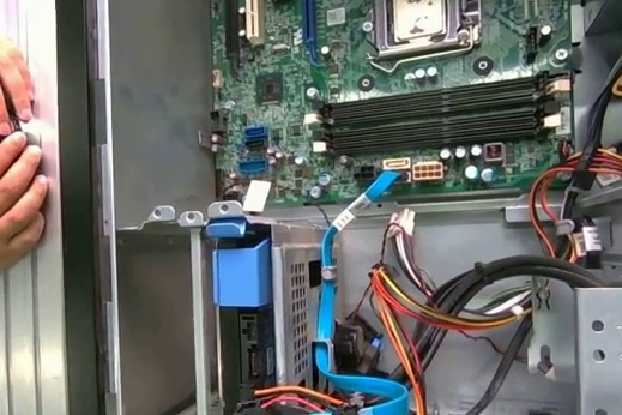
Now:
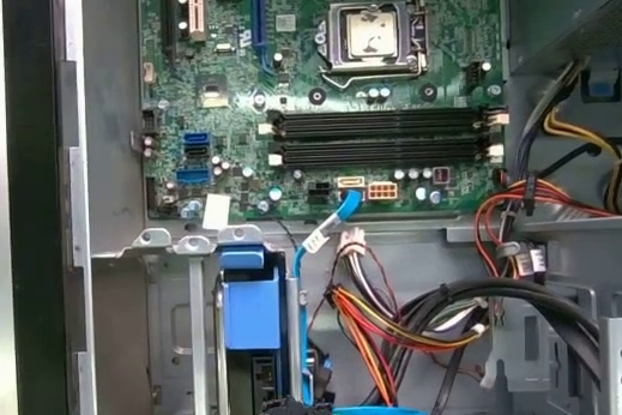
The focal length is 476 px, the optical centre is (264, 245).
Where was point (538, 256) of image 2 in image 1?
[592, 233]
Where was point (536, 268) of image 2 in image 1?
[589, 246]
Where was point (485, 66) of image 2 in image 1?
[545, 30]
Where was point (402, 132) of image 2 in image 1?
[450, 110]
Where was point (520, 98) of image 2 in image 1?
[599, 60]
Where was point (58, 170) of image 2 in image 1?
[91, 163]
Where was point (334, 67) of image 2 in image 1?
[381, 53]
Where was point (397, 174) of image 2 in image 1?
[443, 153]
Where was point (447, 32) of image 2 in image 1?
[504, 0]
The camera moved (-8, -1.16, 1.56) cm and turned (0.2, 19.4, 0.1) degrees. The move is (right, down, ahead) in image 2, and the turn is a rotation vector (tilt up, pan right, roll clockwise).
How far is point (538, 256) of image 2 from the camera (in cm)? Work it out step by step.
Match in image 1: (592, 233)
Lens distortion: small
Corrected for the turn = (592, 233) rotated by (-0.2, -19.4, -0.1) degrees = (393, 236)
Parallax in x = 393 − 538 = -145 px
Pixels from centre = 393 − 264 = 129 px
Depth = (focal length × move right − pixels from centre × move ahead) ÷ parallax = (476 × (-8) − 129 × 1.56) ÷ (-145) = (-3808 − 201.24) ÷ (-145) = -4009.24 ÷ (-145) = 27.6 cm
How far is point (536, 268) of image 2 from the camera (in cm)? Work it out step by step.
Match in image 1: (589, 246)
Lens distortion: small
Corrected for the turn = (589, 246) rotated by (-0.2, -19.4, -0.1) degrees = (391, 247)
Parallax in x = 391 − 536 = -145 px
Pixels from centre = 391 − 264 = 127 px
Depth = (focal length × move right − pixels from centre × move ahead) ÷ parallax = (476 × (-8) − 127 × 1.56) ÷ (-145) = (-3808 − 198.12) ÷ (-145) = -4006.12 ÷ (-145) = 27.6 cm
